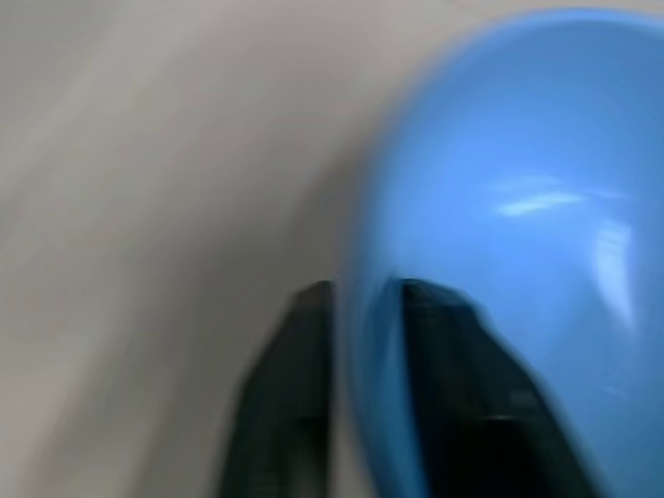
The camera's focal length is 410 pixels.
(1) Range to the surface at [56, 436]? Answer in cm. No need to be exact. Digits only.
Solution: 11
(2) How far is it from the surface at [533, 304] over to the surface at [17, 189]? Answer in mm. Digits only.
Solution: 169
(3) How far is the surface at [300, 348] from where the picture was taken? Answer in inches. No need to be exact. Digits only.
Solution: 3
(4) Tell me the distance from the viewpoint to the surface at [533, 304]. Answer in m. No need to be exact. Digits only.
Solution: 0.12
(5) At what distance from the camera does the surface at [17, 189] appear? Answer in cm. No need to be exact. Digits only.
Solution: 13
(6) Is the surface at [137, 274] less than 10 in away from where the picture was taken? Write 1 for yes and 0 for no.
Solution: 1
